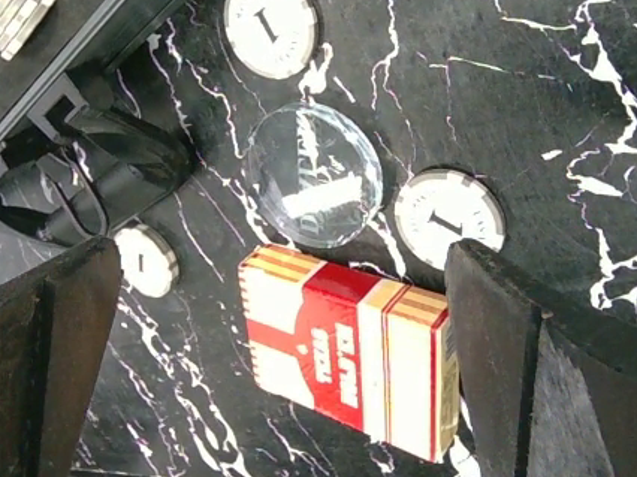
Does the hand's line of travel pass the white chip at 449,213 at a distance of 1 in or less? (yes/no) no
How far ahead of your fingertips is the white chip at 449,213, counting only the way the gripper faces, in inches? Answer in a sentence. The forward distance from the fingertips along the tool axis to the white chip at 449,213 is 2.0 in.
